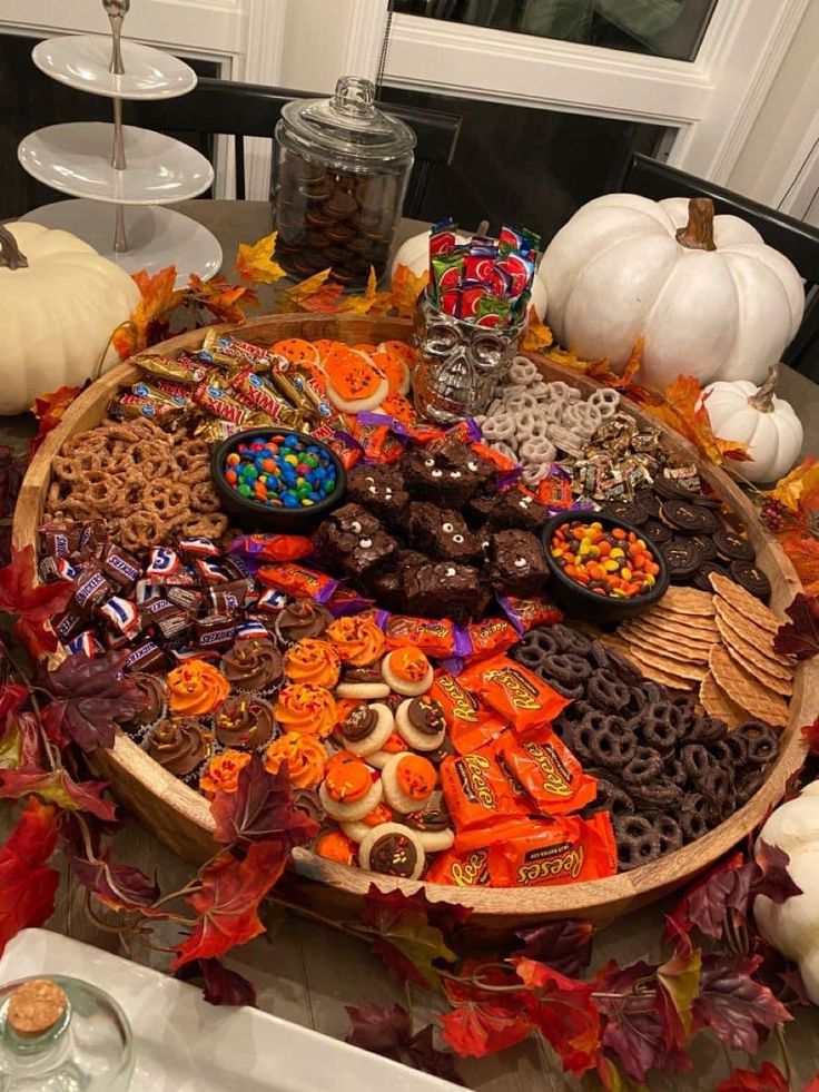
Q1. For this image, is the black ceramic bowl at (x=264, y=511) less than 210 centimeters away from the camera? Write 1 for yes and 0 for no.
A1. 1

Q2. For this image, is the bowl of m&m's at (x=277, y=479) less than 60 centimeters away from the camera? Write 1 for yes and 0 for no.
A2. 0

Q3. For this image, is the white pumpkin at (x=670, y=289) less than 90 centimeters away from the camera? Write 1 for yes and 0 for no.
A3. 0

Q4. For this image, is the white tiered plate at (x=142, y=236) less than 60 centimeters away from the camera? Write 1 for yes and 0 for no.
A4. 0

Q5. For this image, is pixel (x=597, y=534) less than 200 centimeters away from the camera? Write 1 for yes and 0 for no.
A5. 1

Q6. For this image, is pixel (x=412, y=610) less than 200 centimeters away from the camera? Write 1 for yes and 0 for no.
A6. 1

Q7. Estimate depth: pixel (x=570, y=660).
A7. About 105.9 centimeters

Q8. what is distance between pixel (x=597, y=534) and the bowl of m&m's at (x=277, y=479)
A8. About 30.3 centimeters

